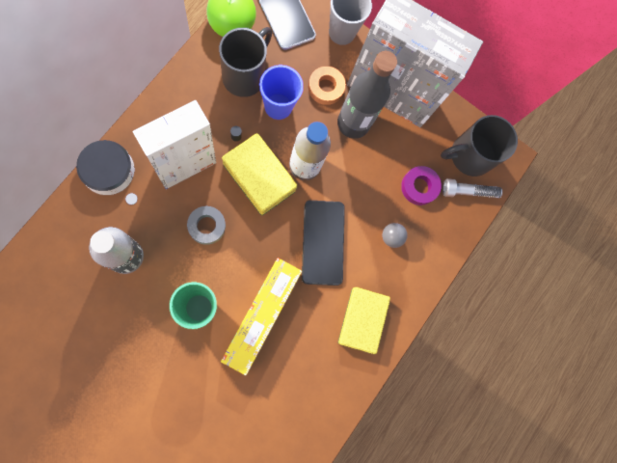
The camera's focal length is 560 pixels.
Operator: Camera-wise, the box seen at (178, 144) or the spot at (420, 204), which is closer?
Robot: Pretty sure it's the box seen at (178, 144).
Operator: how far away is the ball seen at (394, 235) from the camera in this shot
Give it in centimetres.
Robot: Roughly 91.6 centimetres from the viewpoint.
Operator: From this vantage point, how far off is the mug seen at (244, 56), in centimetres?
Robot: 97.4 centimetres from the camera.
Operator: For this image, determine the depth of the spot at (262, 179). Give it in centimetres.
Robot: It's roughly 90.8 centimetres from the lens.
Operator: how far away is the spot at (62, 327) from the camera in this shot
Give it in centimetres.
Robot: 87.2 centimetres or so.
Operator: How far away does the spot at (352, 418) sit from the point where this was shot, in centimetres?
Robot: The camera is 89.8 centimetres from the spot at (352, 418).
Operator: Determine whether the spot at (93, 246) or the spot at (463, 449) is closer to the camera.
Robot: That would be the spot at (93, 246).
